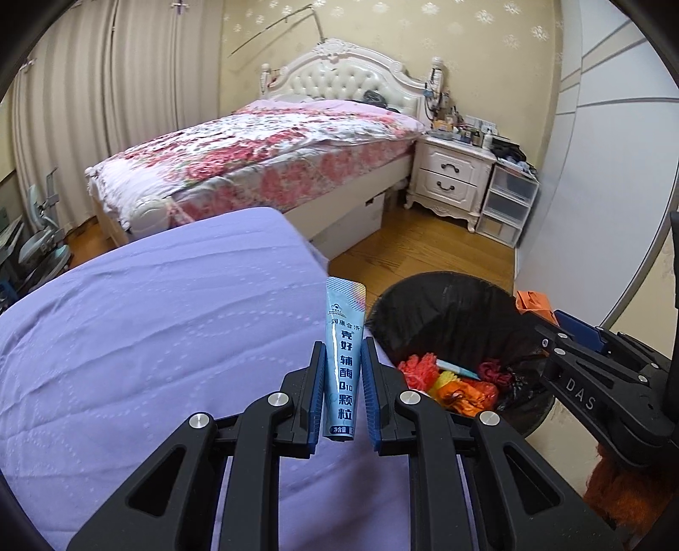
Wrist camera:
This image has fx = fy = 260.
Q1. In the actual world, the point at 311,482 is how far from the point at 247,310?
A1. Around 14.3 centimeters.

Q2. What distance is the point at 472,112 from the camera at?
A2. Around 145.8 centimeters.

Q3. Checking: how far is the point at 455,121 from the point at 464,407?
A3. Around 195.3 centimeters.

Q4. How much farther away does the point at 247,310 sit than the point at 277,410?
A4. Around 13.6 centimeters.

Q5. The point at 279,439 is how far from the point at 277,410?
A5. Around 1.0 centimeters.

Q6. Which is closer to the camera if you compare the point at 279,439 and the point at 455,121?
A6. The point at 279,439.

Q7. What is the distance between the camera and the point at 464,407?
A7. Around 27.4 centimeters.

